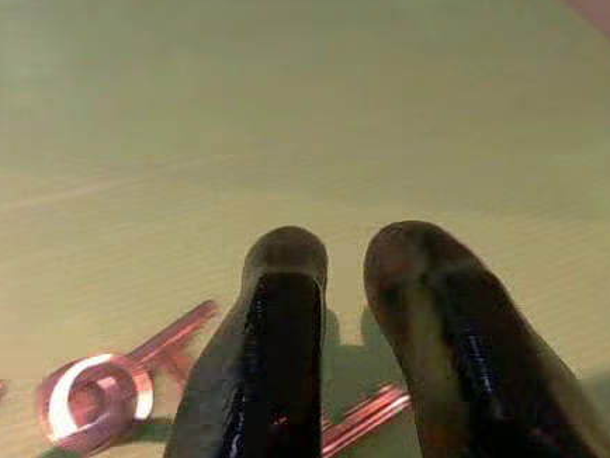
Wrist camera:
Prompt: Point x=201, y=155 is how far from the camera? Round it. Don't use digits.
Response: Nineteen centimetres

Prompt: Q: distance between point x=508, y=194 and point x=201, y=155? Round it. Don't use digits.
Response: Ten centimetres

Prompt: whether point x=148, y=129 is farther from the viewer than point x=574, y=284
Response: Yes

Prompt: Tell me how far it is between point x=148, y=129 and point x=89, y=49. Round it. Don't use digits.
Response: Five centimetres

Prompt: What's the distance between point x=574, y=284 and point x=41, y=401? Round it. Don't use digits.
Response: Fifteen centimetres

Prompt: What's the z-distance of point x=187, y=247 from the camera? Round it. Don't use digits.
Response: Seventeen centimetres

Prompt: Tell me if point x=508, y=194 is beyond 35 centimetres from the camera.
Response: No

